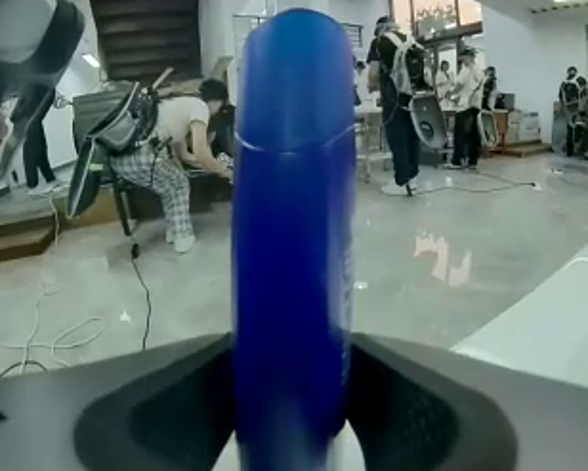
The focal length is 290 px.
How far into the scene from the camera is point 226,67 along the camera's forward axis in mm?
2455

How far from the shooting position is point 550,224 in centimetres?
176.6

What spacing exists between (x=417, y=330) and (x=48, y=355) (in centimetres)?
147.5

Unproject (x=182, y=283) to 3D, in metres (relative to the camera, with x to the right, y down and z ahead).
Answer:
(-0.599, 0.268, 1.518)

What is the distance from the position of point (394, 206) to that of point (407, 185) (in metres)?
0.39

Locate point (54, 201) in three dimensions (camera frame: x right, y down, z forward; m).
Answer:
(-2.248, -0.246, 2.245)

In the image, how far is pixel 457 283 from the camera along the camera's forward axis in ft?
4.36

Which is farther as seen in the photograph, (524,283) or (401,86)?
(401,86)

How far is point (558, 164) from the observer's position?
3524 millimetres

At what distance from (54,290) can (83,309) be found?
1.162ft

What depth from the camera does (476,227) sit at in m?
1.86

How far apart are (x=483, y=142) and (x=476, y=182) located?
75.9 centimetres

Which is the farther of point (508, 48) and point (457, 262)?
point (508, 48)

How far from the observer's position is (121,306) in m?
1.32

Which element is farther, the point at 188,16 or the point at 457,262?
the point at 188,16

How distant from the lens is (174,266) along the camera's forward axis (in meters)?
1.69

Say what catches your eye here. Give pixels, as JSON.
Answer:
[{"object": "bottle", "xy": [293, 250]}]

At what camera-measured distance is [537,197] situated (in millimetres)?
2305
